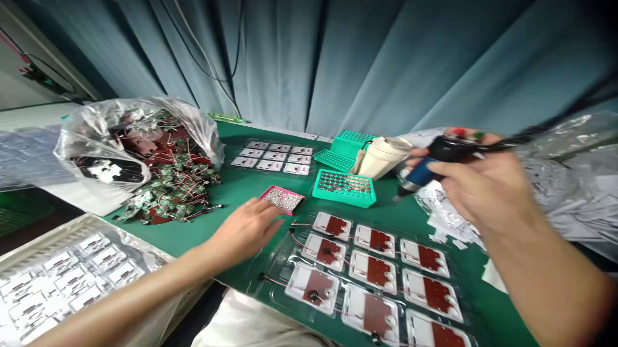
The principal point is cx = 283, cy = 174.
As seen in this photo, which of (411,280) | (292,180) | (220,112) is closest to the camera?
(411,280)

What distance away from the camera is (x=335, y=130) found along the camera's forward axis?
617 millimetres

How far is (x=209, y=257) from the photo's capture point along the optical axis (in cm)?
18.3

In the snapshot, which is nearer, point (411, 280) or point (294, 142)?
point (411, 280)

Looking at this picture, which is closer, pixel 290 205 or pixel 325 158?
pixel 290 205

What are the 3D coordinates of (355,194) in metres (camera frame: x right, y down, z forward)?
(0.161, 0.059, 0.342)

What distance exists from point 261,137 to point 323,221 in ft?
1.500

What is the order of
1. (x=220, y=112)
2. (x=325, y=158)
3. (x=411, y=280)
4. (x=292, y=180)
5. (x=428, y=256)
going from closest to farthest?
(x=411, y=280) → (x=428, y=256) → (x=292, y=180) → (x=325, y=158) → (x=220, y=112)

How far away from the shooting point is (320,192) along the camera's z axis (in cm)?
34.5

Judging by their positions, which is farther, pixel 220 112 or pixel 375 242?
pixel 220 112

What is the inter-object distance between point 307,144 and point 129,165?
50.9 centimetres

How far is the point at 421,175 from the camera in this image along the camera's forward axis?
210 millimetres

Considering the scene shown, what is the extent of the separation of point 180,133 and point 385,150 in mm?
468

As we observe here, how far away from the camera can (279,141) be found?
0.577 metres

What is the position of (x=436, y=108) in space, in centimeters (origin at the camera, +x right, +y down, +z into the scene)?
(43.3, -25.2, 43.3)

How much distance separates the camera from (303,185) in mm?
404

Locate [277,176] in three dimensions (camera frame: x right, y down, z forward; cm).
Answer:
(-1.9, 0.8, 42.3)

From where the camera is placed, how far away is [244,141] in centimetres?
56.5

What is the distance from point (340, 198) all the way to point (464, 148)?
0.217 meters

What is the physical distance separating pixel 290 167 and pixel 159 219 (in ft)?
1.123

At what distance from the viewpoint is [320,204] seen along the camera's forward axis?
358 mm

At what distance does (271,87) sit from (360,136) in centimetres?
39.8

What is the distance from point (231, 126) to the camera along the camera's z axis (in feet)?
2.169
